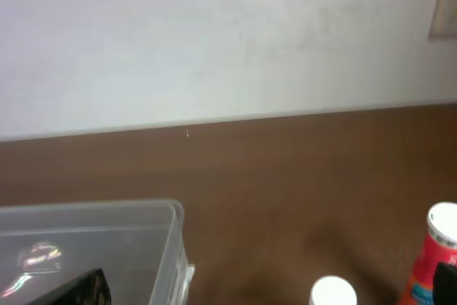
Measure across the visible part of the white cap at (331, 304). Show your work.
True size ≈ 2.9 cm
Edge pixels: (309, 304), (356, 304)
Size in the image = 356 − 309 = 47 px
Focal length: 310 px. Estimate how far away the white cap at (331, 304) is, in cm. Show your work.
Distance from the camera = focal length × true size ÷ size in the image = 310 × 2.9 ÷ 47 = 19.1 cm
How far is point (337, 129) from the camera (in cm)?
57.3
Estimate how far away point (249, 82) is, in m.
0.593
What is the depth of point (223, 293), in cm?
32.6
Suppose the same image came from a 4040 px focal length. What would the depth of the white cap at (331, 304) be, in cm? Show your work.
Distance from the camera = focal length × true size ÷ size in the image = 4040 × 2.9 ÷ 47 = 249.3 cm
